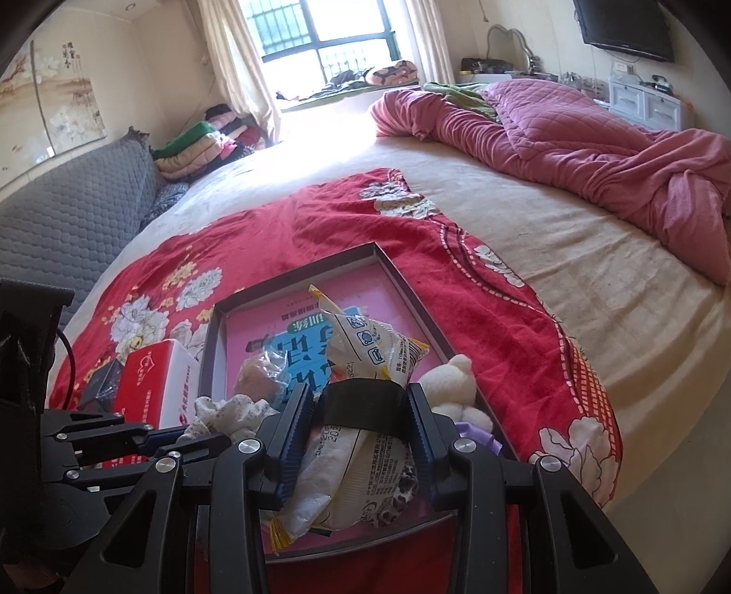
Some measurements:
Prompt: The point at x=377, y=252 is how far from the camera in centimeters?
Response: 36.0 cm

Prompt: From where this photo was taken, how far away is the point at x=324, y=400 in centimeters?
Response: 10.0 cm

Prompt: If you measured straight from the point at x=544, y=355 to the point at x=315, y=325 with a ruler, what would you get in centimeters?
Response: 23.1 cm

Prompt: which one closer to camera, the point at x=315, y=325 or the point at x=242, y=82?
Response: the point at x=315, y=325

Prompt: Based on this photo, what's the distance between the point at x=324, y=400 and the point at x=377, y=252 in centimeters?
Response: 27.7 cm

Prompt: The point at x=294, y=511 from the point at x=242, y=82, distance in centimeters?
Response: 289.2 cm

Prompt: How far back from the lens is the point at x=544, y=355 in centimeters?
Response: 20.9 cm

